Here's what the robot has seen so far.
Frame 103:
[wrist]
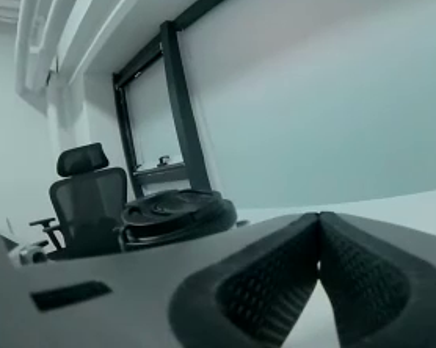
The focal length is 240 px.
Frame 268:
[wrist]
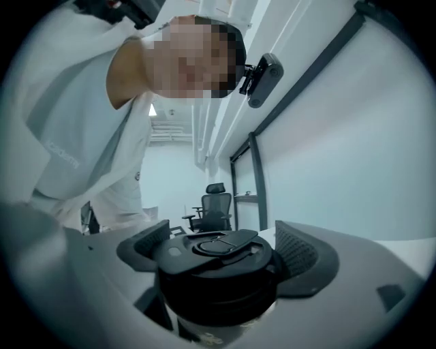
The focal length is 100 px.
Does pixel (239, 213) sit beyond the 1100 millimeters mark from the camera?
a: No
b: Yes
b
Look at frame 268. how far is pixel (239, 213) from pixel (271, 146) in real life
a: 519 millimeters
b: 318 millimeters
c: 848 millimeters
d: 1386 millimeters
d
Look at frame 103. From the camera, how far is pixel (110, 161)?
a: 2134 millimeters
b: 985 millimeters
a
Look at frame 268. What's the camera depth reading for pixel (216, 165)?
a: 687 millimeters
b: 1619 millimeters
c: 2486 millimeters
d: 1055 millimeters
c
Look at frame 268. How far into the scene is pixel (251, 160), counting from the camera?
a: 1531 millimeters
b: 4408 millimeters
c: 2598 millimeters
a
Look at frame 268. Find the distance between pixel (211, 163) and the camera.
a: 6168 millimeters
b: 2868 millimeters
b
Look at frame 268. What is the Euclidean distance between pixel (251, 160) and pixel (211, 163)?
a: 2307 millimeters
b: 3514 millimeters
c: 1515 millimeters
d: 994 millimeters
c
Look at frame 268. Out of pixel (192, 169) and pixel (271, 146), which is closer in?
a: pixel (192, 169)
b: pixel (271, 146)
b
